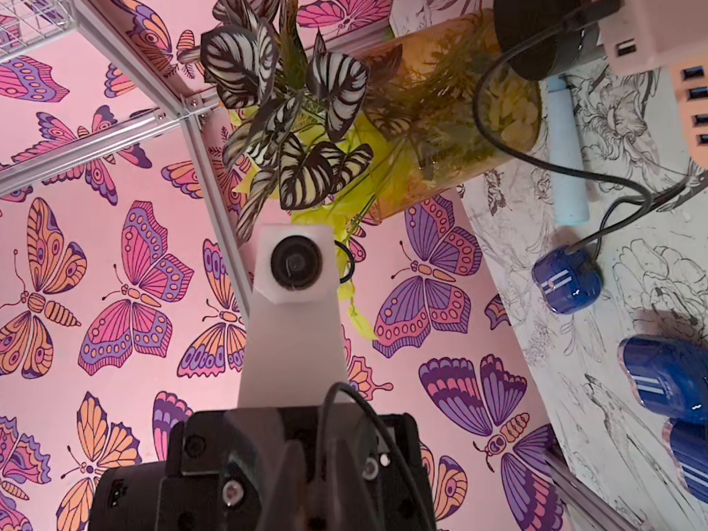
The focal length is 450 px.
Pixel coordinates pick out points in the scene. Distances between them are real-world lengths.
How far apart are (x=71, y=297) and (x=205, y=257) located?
10.20 inches

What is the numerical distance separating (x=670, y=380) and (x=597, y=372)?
181mm

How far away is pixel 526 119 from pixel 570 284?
14.6 cm

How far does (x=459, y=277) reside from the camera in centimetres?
81.9

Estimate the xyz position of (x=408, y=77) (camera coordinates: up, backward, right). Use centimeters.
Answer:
(16.3, -40.6, 4.9)

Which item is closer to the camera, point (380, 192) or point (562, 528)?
point (380, 192)

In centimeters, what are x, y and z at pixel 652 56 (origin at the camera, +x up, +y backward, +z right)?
(7.9, -18.3, 11.9)

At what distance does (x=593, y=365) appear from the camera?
518mm

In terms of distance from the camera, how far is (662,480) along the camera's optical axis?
0.478 m

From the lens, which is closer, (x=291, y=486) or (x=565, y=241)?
(x=291, y=486)

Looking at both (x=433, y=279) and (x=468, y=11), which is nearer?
(x=468, y=11)

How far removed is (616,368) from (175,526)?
1.438 ft

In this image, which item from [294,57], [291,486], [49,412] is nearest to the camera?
[291,486]

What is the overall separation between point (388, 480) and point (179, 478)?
0.274 ft

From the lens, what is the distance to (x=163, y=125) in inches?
30.38

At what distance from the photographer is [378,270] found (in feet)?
2.671

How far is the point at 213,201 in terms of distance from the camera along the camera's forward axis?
0.782 m

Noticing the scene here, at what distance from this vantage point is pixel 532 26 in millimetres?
274

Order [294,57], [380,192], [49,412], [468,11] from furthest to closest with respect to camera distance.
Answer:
[49,412] → [468,11] → [380,192] → [294,57]

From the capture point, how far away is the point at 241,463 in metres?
0.154

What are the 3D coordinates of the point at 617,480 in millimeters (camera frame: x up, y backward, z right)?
(-225, -576, 298)

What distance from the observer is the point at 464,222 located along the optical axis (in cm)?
82.1

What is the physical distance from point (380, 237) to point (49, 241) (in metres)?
0.617
